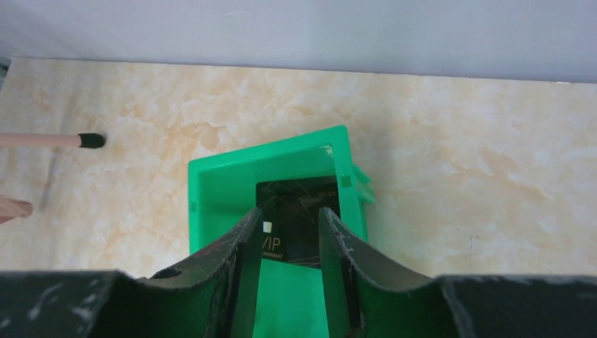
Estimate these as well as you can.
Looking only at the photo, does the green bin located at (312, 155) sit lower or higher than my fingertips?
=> higher
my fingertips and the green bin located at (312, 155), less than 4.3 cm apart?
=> no
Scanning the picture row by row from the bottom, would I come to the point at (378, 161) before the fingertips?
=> no
